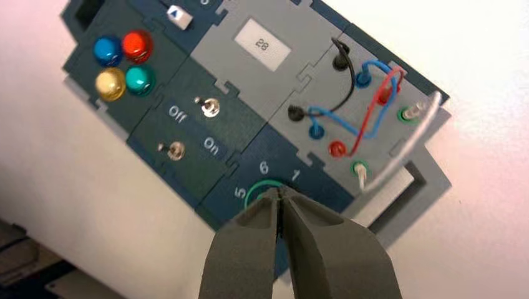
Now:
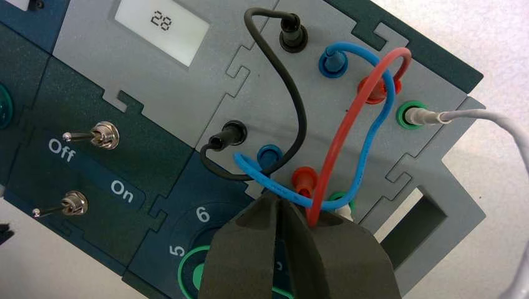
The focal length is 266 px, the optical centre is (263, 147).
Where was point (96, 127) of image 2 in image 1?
[206, 101]
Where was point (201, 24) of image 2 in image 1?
[286, 49]
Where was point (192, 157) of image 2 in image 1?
[264, 128]
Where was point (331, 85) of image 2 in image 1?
[360, 92]
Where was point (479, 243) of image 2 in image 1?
[455, 231]
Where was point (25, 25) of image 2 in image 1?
[179, 38]
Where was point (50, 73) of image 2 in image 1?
[185, 66]
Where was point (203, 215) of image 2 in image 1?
[264, 168]
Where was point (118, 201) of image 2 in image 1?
[207, 152]
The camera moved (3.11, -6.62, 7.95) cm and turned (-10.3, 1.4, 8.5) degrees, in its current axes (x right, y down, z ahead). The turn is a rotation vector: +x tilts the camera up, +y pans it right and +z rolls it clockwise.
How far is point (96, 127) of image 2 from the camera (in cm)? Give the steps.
Match in image 1: (206, 101)
Lens distortion: small
Corrected for the turn = (206, 101) rotated by (10.3, -1.4, -8.5) degrees = (186, 59)
Disparity in x = 186 - 96 = 90 px
Pixels from centre = 186 - 263 = -77 px
Depth = (focal length × move right - pixels from centre × move ahead) / disparity = (266 × 3.11 - (-77) × 7.95) / 90 = (827.26 - (-612.15)) / 90 = 1439.41 / 90 = 16.0 cm
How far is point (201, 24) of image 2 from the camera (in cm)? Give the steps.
Match in image 1: (286, 49)
Lens distortion: small
Corrected for the turn = (286, 49) rotated by (10.3, -1.4, -8.5) degrees = (261, -12)
Disparity in x = 261 - 201 = 60 px
Pixels from centre = 261 - 263 = -2 px
Depth = (focal length × move right - pixels from centre × move ahead) / disparity = (266 × 3.11 - (-2) × 7.95) / 60 = (827.26 - (-15.9)) / 60 = 843.16 / 60 = 14.1 cm
